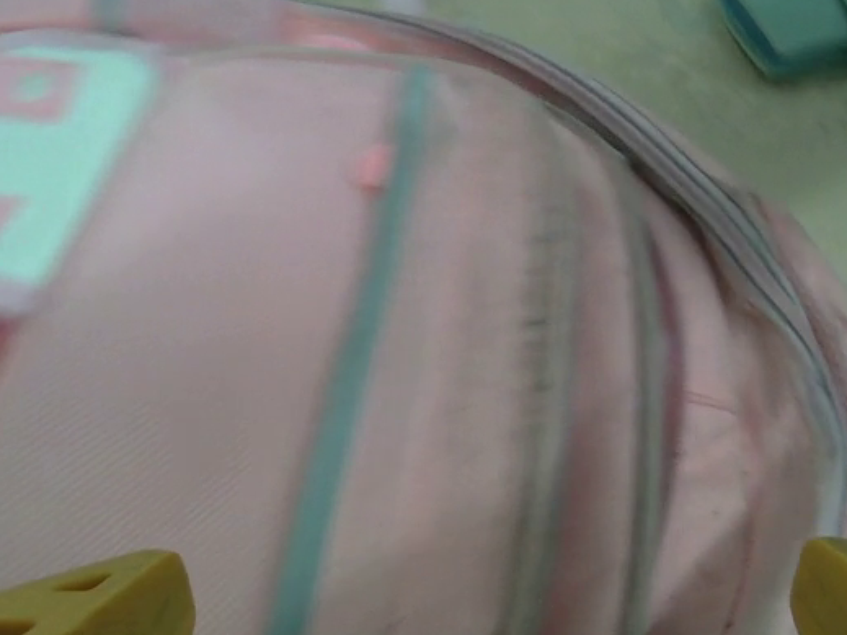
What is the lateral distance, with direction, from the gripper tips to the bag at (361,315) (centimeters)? 3.4 centimeters to the left
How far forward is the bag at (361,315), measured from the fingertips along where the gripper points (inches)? 3.6 inches
